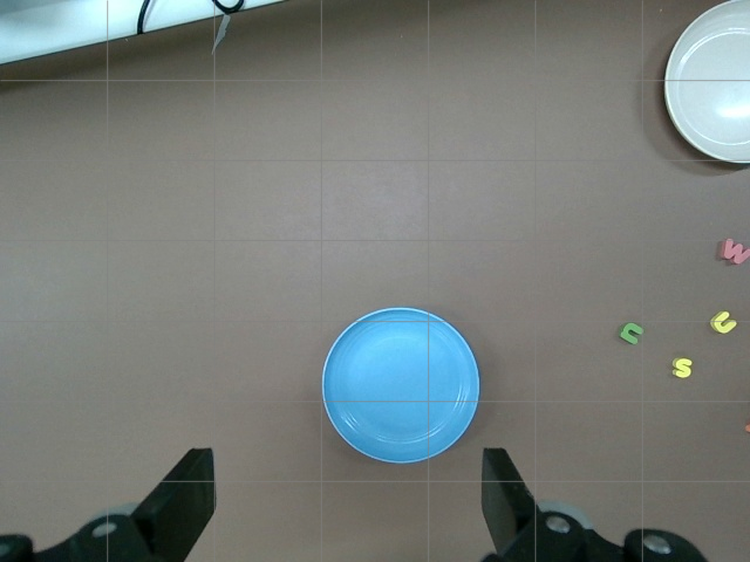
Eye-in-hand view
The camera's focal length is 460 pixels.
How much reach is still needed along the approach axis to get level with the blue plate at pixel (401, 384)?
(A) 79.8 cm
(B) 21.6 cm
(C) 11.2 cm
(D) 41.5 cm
(D) 41.5 cm
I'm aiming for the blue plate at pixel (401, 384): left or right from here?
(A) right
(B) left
(A) right
